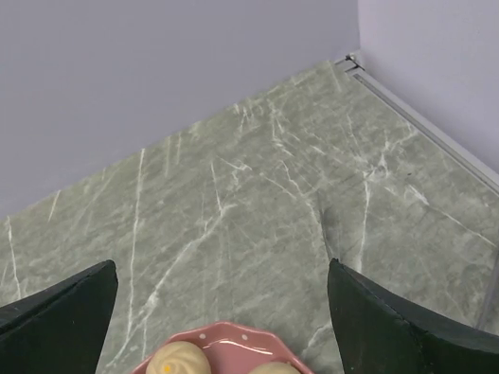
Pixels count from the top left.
Need the left-right offset of the pink plate @ [235, 347] wrt the fingertips. A rough figure will do. right 7 millimeters
How deep is the pink plate @ [235, 347] relative to the fingertips, in the gripper's pointing direction? A rough figure will do. 52 millimeters
